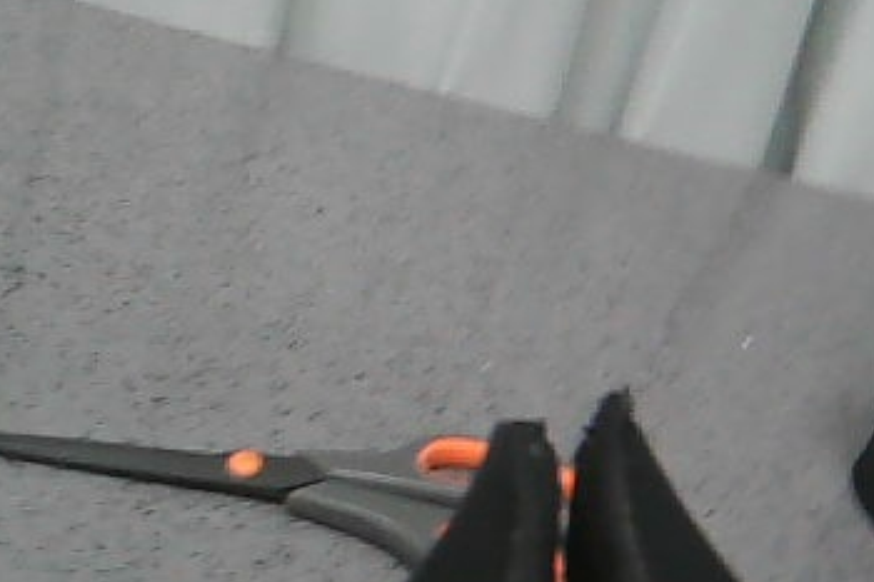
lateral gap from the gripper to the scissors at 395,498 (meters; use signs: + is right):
-0.05
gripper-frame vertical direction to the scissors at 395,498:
down
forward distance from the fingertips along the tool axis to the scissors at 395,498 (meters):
0.23
